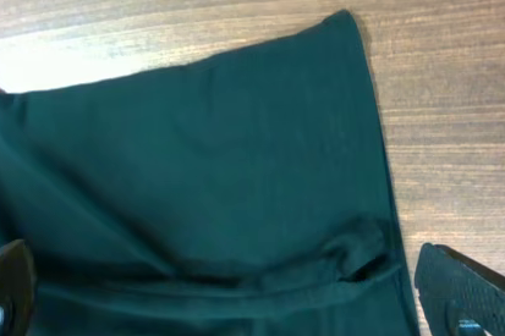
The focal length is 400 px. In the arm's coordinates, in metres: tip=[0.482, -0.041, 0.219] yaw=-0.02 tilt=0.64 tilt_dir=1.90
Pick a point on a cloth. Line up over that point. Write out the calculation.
Cloth: at (185, 180)
Spot straight below the gripper: (308, 206)
Gap right in the picture ~ -0.105 m
Gap up in the picture ~ 0.021 m
Picture right, in the arm's axes = (cos(yaw), sin(yaw)) = (cos(-0.02), sin(-0.02)) = (1.000, -0.020)
Picture up, in the arm's axes = (-sin(yaw), cos(yaw)) = (0.020, 1.000)
Move = gap right * picture right + gap up * picture up = -0.105 * (1.000, -0.020) + 0.021 * (0.020, 1.000) = (-0.105, 0.023) m
New position = tip + move = (0.482, -0.041) + (-0.105, 0.023) = (0.377, -0.018) m
Distance to move = sqrt((-0.105)**2 + 0.023**2) = 0.107 m
Lined up already (within 0.02 m)? 0.107 >= 0.02, so no
